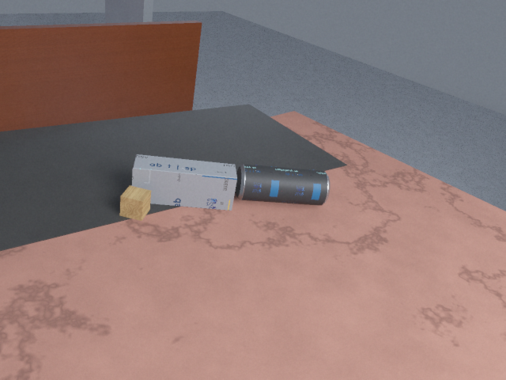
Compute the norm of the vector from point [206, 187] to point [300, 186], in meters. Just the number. 0.138
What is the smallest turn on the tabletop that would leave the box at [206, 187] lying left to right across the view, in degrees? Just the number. 6
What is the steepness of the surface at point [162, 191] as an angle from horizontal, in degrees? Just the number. 90
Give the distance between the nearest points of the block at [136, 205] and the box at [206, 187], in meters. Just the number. 0.006
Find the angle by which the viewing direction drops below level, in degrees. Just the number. 30
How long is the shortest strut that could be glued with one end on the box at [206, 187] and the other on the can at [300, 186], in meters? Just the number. 0.009
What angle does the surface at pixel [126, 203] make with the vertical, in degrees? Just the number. 0
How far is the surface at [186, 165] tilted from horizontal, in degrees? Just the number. 0
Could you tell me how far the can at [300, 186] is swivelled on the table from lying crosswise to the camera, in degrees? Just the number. 8
